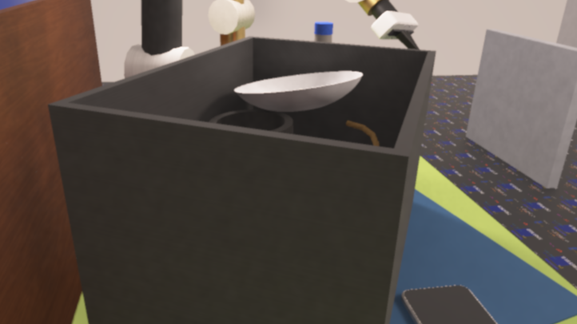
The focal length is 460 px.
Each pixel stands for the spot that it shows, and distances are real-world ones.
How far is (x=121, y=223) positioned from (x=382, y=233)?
0.661 feet

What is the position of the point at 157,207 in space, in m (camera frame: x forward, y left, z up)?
(0.343, 0.097, -0.033)

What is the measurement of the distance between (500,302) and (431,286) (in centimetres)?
7.0

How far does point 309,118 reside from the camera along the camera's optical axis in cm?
68.0

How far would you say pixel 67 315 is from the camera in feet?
3.503

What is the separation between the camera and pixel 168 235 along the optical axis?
0.351 m

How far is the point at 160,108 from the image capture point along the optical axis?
465 mm

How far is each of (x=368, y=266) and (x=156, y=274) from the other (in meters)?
0.173

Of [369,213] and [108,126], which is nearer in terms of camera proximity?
[369,213]

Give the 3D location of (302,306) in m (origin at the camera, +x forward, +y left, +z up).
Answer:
(0.335, -0.010, -0.104)

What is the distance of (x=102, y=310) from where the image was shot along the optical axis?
409 mm

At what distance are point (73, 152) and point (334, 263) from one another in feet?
0.692

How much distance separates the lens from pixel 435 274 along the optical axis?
0.528 m

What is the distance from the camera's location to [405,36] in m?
0.985

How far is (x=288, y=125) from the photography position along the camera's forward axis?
49.9cm

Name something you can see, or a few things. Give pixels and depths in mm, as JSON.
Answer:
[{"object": "bowl", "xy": [299, 96], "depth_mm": 500}]
